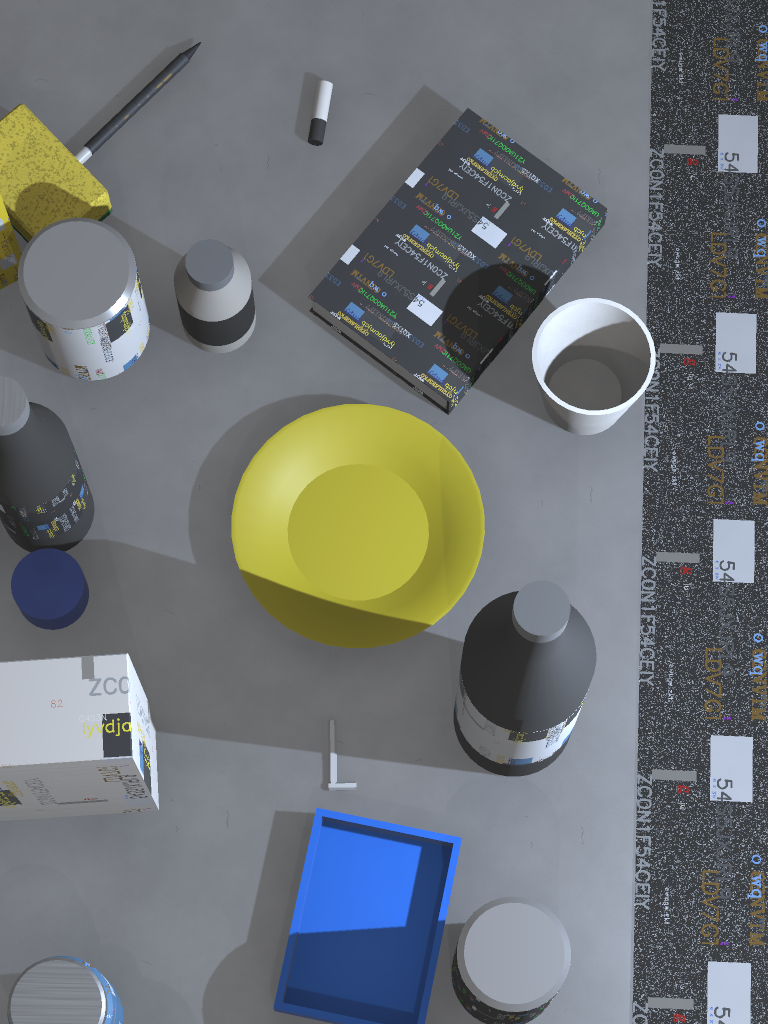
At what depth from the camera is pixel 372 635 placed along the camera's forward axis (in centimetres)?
167.2

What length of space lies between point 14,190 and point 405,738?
0.443m

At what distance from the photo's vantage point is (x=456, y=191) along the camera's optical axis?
1744 millimetres

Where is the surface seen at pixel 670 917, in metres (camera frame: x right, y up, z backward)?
(0.246, -0.347, -2.260)

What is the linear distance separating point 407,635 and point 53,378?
0.294 metres

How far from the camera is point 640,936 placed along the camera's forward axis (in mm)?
2256

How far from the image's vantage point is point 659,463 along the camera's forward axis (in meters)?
2.369

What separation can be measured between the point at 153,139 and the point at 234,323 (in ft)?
0.549

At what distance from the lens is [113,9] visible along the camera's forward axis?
1.809m

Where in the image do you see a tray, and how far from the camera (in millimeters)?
[367, 922], 1640 millimeters

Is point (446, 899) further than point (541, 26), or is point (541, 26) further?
point (541, 26)

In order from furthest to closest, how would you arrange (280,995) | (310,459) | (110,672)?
(310,459), (280,995), (110,672)

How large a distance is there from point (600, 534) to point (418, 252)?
0.723 feet

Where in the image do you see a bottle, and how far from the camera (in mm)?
(523, 680), 1459 mm

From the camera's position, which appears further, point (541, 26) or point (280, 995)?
point (541, 26)

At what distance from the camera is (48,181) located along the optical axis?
1.738 m

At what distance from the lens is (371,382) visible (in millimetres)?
1737

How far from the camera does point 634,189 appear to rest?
1774mm

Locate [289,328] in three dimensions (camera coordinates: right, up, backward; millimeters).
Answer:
(-63, 122, -1747)
